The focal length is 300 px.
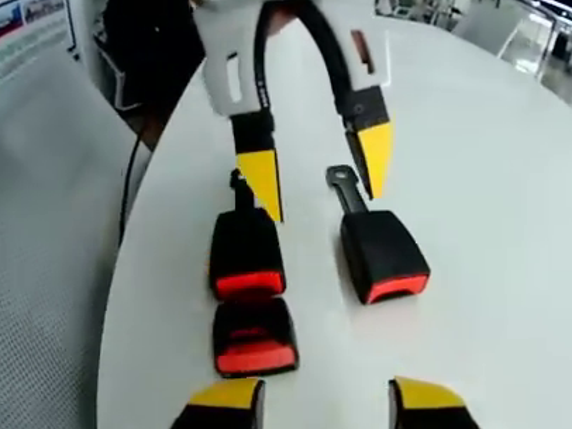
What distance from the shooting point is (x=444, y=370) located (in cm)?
15.8

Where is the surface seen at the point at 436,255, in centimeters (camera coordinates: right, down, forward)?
(12.6, 3.2, 22.7)

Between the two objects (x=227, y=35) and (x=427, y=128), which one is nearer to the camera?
(x=227, y=35)

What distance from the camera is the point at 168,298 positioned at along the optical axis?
0.674ft

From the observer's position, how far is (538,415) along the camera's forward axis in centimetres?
11.7

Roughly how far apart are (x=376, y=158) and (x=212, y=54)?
0.105 m

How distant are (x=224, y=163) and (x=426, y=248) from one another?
8.79 inches

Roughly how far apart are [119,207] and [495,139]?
20.93 inches

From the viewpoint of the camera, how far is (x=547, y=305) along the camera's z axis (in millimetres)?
181

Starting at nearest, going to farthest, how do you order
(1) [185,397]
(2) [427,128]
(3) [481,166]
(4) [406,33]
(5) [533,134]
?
1. (1) [185,397]
2. (3) [481,166]
3. (2) [427,128]
4. (5) [533,134]
5. (4) [406,33]

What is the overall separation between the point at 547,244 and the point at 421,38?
109.5 cm

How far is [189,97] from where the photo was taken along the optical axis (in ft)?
1.534

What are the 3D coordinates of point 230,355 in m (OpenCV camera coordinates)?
(-0.032, 0.077, 0.149)

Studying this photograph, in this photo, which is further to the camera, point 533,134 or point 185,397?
point 533,134

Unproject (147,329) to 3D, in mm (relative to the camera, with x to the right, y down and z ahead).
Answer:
(-103, 80, 188)

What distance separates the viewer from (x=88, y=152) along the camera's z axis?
0.259 meters

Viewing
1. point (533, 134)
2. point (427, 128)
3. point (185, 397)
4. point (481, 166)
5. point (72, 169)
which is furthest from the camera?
point (533, 134)

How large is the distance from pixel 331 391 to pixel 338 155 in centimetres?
24.7

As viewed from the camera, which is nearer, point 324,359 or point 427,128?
point 324,359

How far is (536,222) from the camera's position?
0.828 ft

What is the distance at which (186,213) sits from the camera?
268mm

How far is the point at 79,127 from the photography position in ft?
0.814
